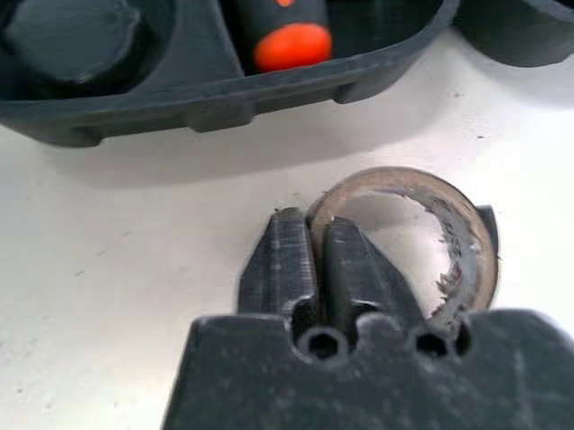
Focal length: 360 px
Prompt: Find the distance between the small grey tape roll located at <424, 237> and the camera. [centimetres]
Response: Approximately 11.3 cm

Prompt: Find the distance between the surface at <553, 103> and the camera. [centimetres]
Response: Approximately 12.8 cm

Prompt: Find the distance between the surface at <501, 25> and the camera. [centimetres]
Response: Approximately 11.2 cm

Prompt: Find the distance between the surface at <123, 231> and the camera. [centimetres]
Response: Approximately 10.7 cm

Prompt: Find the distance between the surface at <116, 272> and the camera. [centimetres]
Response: Approximately 10.5 cm

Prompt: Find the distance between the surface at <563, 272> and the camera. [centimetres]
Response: Approximately 11.6 cm

